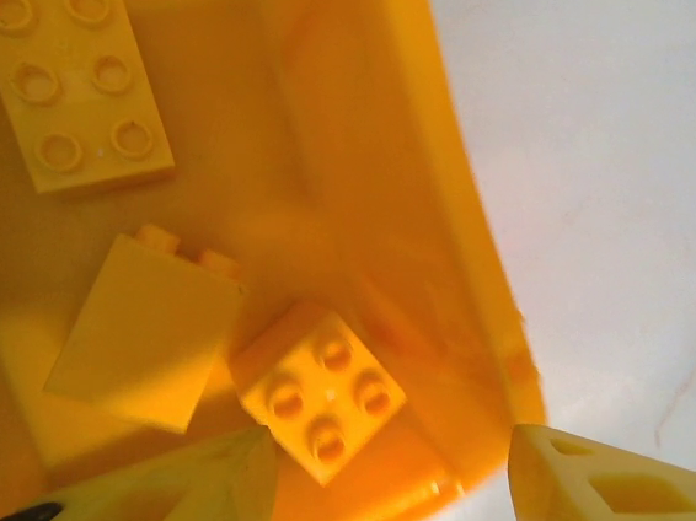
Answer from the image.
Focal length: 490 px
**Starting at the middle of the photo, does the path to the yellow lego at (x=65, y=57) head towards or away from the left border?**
Towards.

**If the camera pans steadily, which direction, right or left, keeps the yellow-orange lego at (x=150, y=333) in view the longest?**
Left.

